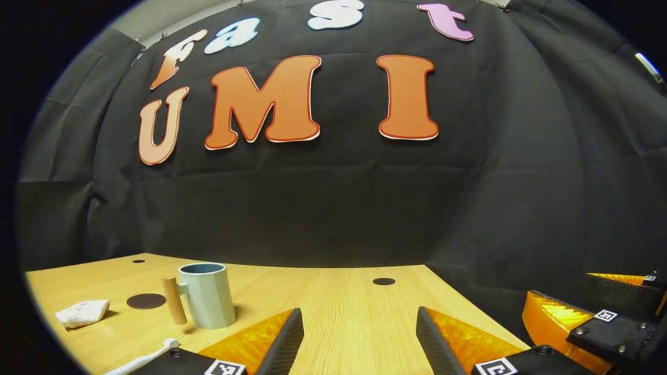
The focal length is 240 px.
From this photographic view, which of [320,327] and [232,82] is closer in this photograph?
[320,327]

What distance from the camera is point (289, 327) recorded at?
4.20 inches

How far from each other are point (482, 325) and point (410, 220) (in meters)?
0.417

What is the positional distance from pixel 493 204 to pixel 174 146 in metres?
1.044

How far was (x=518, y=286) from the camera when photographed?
1.483ft

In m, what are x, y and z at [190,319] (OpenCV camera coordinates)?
(-0.247, 0.232, 0.266)

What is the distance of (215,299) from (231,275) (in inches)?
12.18

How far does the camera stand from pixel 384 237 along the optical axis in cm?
62.8

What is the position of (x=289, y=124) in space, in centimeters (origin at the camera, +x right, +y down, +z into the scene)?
(-12.7, -20.4, 62.4)

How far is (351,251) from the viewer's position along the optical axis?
63.5 cm

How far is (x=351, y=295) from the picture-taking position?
0.408 meters

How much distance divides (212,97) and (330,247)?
674 millimetres

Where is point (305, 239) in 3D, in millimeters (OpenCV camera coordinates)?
(-84, 167, 645)

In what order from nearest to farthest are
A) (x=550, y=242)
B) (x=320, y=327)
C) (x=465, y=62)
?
1. (x=320, y=327)
2. (x=550, y=242)
3. (x=465, y=62)

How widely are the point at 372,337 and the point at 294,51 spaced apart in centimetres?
83.4

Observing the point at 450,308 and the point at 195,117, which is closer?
the point at 450,308

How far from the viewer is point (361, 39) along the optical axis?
59.9 centimetres

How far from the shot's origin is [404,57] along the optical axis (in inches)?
23.20

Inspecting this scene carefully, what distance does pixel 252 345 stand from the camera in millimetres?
82

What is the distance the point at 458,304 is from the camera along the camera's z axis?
1.030ft

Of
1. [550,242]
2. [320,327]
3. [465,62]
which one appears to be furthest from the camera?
[465,62]

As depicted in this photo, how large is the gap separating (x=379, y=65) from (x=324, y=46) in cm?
18.9
